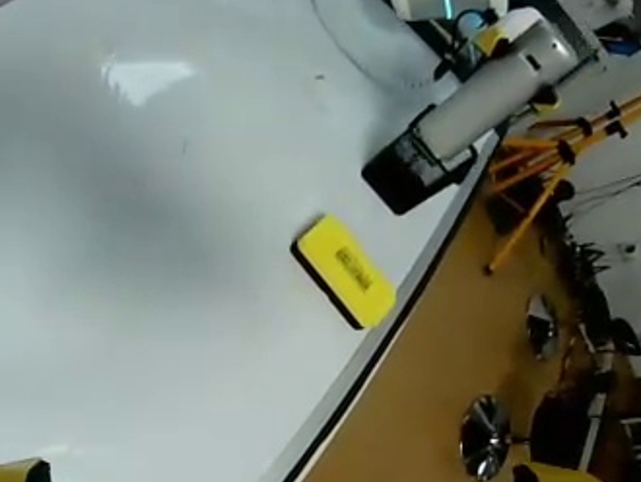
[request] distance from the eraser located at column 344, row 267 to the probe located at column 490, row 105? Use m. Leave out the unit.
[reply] 0.205
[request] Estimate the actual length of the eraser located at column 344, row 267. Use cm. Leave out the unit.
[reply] 11.3
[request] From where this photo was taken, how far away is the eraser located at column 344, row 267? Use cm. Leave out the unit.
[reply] 38.1
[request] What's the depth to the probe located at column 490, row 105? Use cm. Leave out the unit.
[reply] 30.2
